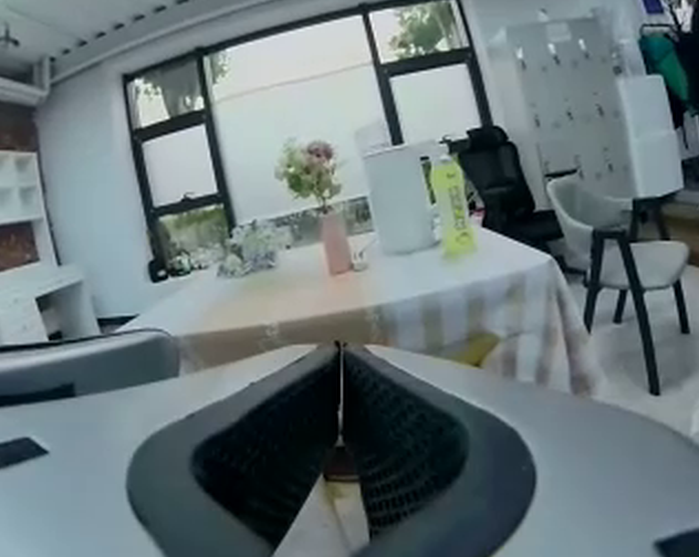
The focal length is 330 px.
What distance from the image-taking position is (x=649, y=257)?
41.42 inches

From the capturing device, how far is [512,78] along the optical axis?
2.026 meters

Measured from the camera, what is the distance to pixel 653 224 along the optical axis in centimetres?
117.0

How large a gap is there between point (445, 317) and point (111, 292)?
3.516 meters

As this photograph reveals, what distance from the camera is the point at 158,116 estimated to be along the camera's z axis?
2.791 m

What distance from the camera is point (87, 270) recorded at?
292.0 centimetres

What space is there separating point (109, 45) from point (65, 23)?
49.9 cm

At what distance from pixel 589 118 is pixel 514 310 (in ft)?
8.104

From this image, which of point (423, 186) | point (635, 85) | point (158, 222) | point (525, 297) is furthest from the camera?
point (158, 222)

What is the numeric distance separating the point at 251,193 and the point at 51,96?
8.345 feet

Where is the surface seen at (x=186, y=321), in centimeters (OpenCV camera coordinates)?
(-30.2, 9.0, 60.1)

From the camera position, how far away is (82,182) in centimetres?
269.3

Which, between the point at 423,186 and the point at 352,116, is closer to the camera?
the point at 423,186

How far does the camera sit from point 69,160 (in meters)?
2.632

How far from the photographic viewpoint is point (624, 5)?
194.5 centimetres

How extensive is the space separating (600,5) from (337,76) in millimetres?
2591

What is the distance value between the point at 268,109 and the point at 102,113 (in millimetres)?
1705

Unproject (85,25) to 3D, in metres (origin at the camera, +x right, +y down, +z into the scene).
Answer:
(-2.492, -2.152, 1.949)

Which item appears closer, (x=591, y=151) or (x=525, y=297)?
(x=525, y=297)

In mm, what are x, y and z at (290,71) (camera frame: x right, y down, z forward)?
(-565, -1919, 2675)

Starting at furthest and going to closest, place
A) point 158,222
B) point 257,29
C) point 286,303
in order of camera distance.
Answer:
1. point 158,222
2. point 257,29
3. point 286,303

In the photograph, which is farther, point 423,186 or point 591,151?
point 591,151

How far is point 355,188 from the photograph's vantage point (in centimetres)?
293.3
